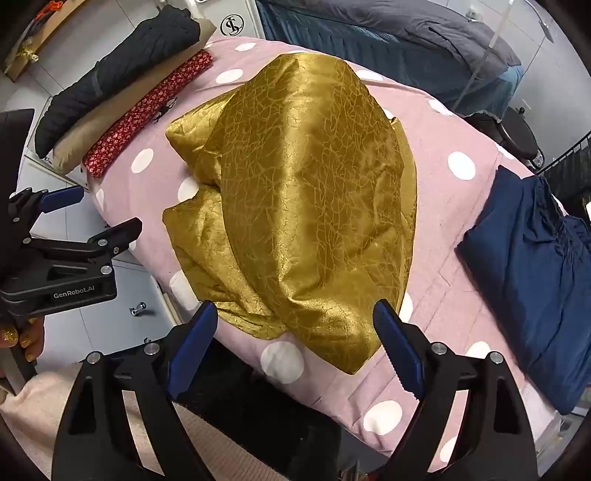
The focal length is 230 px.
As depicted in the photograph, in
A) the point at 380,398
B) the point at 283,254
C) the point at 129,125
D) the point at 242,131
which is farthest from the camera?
the point at 129,125

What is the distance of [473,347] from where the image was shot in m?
0.251

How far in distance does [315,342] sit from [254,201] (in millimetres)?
108

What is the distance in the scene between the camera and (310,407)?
0.275 m

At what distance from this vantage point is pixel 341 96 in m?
0.171

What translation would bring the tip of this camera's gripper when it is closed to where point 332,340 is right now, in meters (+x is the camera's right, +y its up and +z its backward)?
(0.022, -0.025, -0.005)

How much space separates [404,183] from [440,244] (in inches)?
4.73

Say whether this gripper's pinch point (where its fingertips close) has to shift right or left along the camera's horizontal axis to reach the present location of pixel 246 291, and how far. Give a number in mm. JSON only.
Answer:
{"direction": "left", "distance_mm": 63}

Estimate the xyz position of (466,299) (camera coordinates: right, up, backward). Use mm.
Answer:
(267, -86, -276)

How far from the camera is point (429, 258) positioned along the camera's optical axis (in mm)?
306

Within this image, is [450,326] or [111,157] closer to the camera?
[450,326]

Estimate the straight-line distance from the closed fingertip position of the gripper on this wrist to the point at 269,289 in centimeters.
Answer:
2.9

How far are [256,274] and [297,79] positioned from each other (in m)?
0.164

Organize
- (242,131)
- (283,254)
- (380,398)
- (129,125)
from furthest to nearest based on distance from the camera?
(129,125), (380,398), (242,131), (283,254)

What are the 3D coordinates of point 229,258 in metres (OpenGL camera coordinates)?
(-0.086, -0.019, -0.285)

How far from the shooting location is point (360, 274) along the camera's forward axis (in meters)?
0.166

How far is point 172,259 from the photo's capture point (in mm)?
369

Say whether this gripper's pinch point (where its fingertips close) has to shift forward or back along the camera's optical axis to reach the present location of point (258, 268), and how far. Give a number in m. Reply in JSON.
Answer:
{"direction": "forward", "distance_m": 0.030}

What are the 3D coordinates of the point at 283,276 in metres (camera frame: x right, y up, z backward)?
(-0.008, -0.020, -0.140)

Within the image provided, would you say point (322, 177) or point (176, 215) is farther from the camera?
point (176, 215)

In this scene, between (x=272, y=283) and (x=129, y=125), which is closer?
(x=272, y=283)

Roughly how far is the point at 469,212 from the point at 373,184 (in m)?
0.242

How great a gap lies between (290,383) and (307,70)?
0.374 meters

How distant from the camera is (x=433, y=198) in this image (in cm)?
32.8

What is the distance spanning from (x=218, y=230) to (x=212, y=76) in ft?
1.777

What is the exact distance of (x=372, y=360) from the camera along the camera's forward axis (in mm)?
272

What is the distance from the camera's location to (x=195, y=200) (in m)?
0.320
